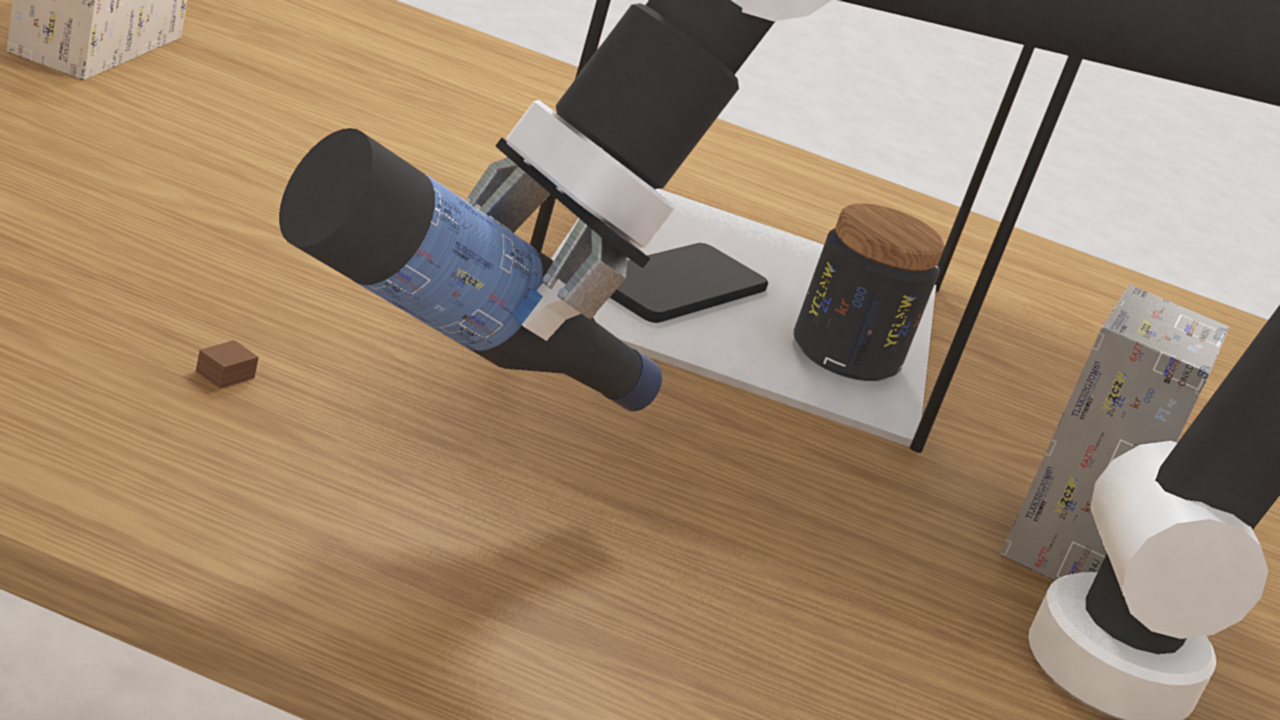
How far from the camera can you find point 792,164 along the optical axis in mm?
1551

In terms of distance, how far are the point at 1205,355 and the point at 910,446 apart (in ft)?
0.710

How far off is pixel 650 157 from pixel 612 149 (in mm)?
19

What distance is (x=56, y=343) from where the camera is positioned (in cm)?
95.3

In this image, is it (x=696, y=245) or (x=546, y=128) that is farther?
(x=696, y=245)

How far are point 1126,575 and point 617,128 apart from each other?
34.2 centimetres

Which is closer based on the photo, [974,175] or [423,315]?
[423,315]

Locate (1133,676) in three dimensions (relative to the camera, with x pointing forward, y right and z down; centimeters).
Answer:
(90.0, 25.5, 16.3)

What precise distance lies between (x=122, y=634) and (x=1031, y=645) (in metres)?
0.475

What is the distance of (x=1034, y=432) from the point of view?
3.937 ft

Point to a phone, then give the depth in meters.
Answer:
(685, 283), 1.223 meters

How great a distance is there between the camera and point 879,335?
116.0 centimetres

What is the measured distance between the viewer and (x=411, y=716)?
2.524 ft

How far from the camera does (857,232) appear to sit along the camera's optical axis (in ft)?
3.750

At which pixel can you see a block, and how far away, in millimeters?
(227, 364), 956 millimeters

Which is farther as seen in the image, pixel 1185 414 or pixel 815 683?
pixel 1185 414

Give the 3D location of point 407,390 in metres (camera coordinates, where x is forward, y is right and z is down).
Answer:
(1.014, -0.135, 0.018)

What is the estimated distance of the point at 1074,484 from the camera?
100.3 cm

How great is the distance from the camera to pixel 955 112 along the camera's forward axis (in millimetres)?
4374
